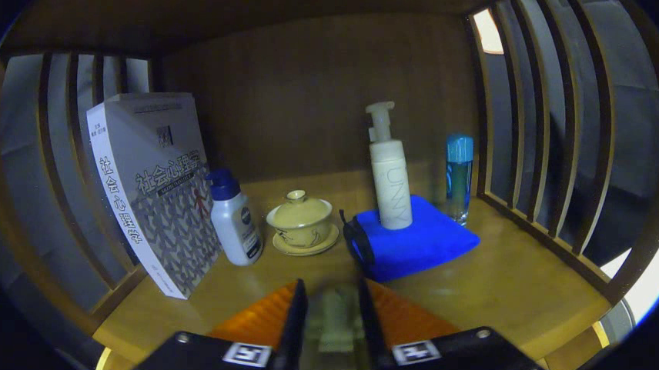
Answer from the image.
What's the distance from my viewpoint to the white pump bottle located at (389, 175), in millimetres? No need to be exact.
291 mm.
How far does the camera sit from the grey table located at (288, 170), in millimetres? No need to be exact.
Not in the image.
Roughly how far is the grey book located at (157, 185) from the spot at (399, 106) in the actual scene, in millimetres? No need to be exact.
332 mm.
Checking: how far is the spot at (158, 138) from the spot at (500, 88), in millimetres? No need to be exact.
438 mm.
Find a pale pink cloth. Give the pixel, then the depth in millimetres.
Not in frame.
is the spot at (502, 116) further away than 190 mm from cam
(yes/no)
Yes.
Does this frame include the wooden countertop? (yes/no)
Yes.
